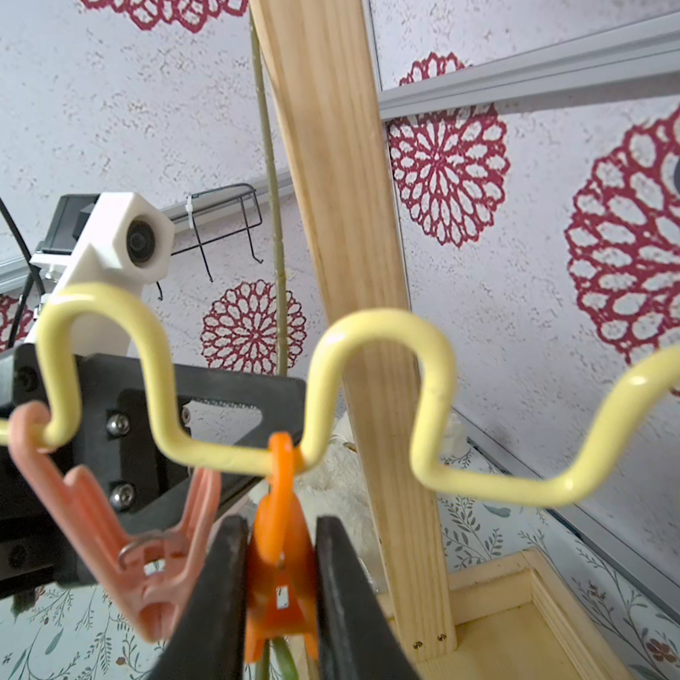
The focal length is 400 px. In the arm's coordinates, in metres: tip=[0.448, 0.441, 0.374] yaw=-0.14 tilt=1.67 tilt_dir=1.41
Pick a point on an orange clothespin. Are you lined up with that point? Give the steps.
Orange clothespin: at (281, 569)
Spot straight below the gripper: (283, 541)
Error right in the picture ≈ 0.001 m
Error up in the picture ≈ -0.011 m
Picture right, in the arm's axes = (cos(yaw), sin(yaw)) = (cos(-0.14), sin(-0.14)) = (0.990, -0.140)
Picture up, in the arm's axes = (-sin(yaw), cos(yaw)) = (0.140, 0.990)
Move = error right * picture right + error up * picture up = 0.001 * (0.990, -0.140) + (-0.011) * (0.140, 0.990) = (-0.001, -0.011) m
Goal = tip + move = (0.448, 0.441) + (-0.001, -0.011) = (0.447, 0.430) m
Length of the move = sqrt((-0.001)^2 + (-0.011)^2) = 0.011 m
Lined up (within 0.02 m)? 0.011 < 0.02, so yes
